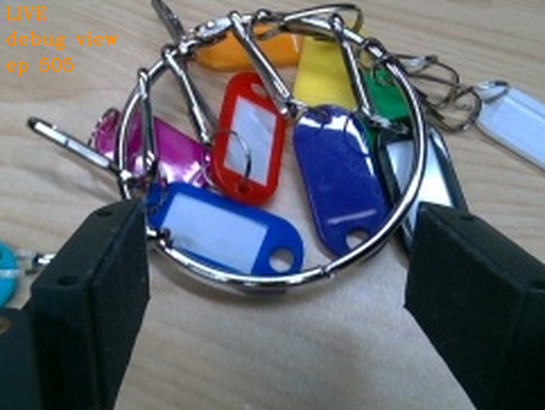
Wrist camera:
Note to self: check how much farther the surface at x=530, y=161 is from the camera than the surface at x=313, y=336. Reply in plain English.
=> Measured from the camera, the surface at x=530, y=161 sits behind the surface at x=313, y=336 by 0.029 m.
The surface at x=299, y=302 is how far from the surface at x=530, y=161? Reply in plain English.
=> Going straight from the surface at x=530, y=161 to the surface at x=299, y=302 covers 0.087 m.
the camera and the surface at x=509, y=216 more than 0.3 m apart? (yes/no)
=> no
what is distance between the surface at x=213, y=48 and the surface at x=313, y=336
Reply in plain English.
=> The vector from the surface at x=213, y=48 to the surface at x=313, y=336 has a length of 0.098 m.
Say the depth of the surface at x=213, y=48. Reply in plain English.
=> The surface at x=213, y=48 lies at roughly 0.164 m from the camera.
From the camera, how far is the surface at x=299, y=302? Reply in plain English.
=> The estimated depth of the surface at x=299, y=302 from the camera is 0.134 m.
